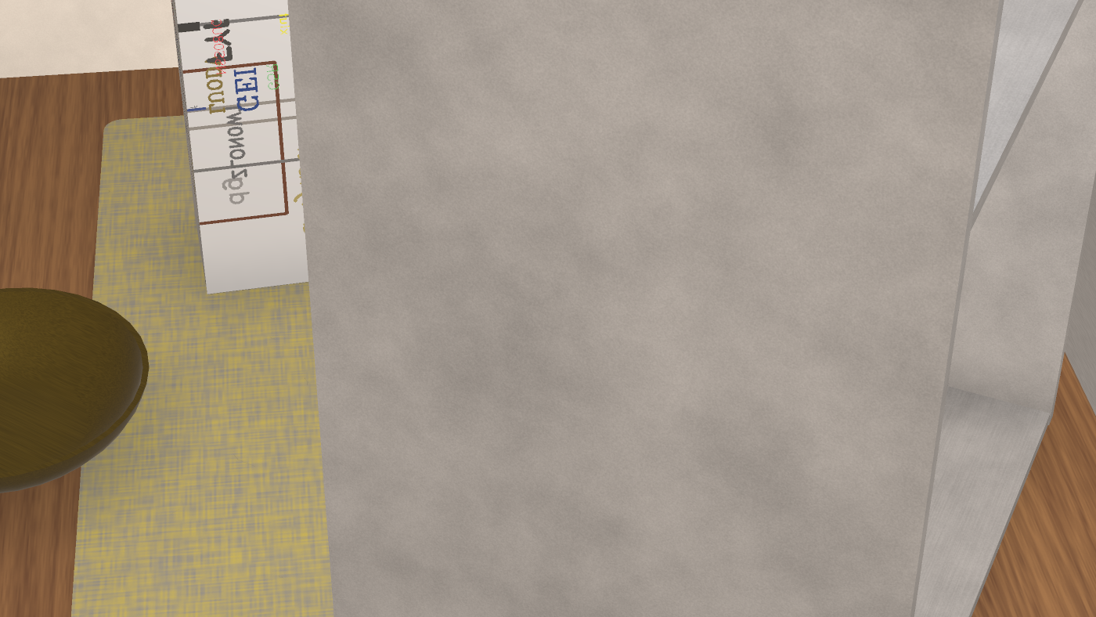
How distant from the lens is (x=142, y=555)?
1.04m

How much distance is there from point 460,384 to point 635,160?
0.14 m

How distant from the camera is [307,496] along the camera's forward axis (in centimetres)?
107.1

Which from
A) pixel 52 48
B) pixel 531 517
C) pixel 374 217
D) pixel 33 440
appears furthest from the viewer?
pixel 52 48

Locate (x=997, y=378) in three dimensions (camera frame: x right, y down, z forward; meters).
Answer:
(0.220, 0.034, 1.111)

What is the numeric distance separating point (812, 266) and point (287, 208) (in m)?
0.48

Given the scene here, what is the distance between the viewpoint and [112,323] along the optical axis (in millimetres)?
1124

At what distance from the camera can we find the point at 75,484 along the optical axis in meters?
1.08

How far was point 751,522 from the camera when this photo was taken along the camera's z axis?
0.82 meters

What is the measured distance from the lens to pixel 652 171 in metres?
0.75

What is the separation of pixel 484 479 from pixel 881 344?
0.18 metres

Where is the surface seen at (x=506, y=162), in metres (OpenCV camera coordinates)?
(-0.014, -0.050, 0.774)

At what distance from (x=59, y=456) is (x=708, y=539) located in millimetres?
384

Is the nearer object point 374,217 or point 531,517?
point 374,217

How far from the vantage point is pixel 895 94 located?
0.70 metres

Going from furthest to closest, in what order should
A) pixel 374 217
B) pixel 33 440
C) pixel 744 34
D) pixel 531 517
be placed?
pixel 33 440 → pixel 531 517 → pixel 374 217 → pixel 744 34

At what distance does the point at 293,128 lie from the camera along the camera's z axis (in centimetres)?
114.3

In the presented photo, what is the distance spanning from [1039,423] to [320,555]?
35.3 cm

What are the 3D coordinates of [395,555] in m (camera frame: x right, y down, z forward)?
(-0.061, 0.099, 0.915)

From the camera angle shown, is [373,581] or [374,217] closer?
[374,217]

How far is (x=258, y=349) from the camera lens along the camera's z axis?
1.16 m

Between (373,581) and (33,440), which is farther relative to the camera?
(33,440)

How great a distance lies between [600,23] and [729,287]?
0.339ft
